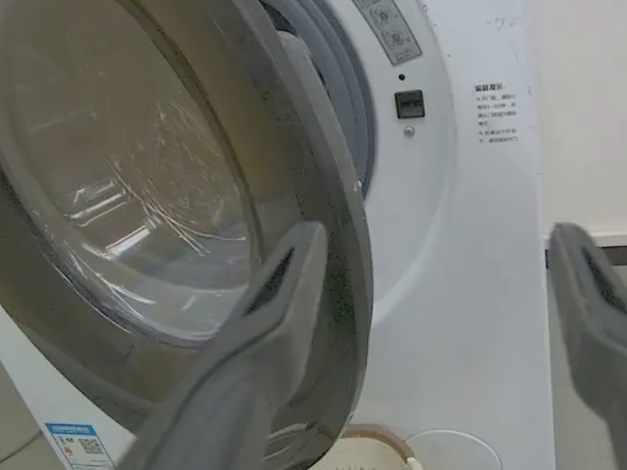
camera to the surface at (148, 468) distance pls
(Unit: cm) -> Roughly 6.9 cm
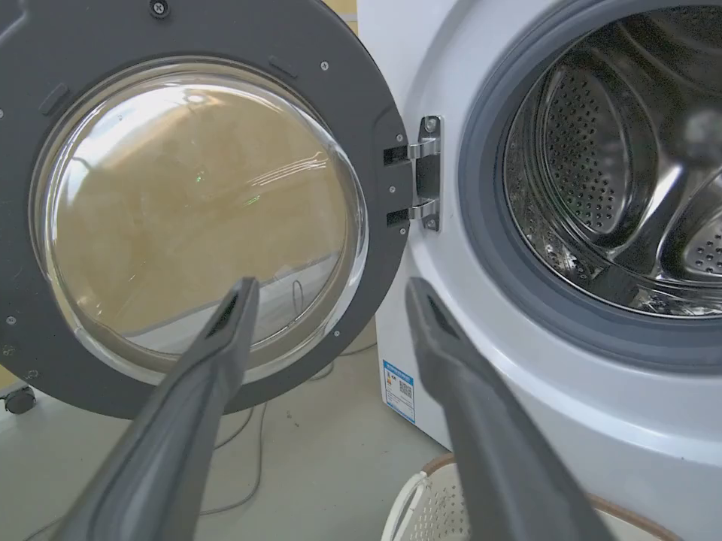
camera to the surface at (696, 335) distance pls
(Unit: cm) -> Roughly 34.0 cm
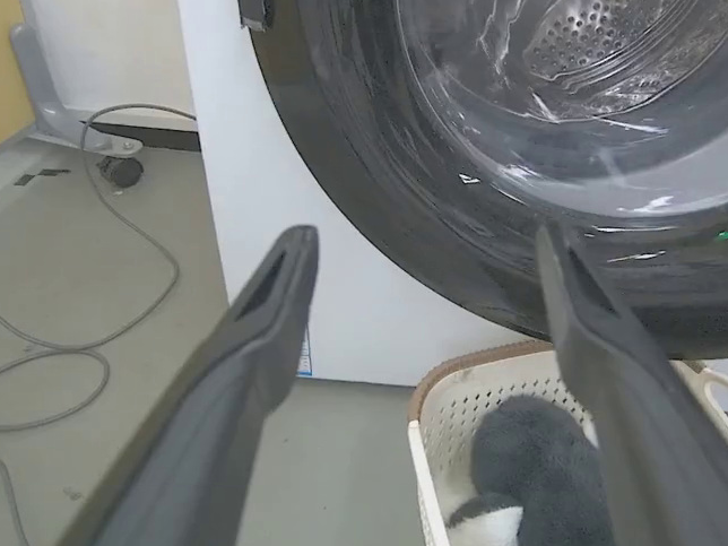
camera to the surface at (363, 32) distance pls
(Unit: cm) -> Roughly 37.3 cm
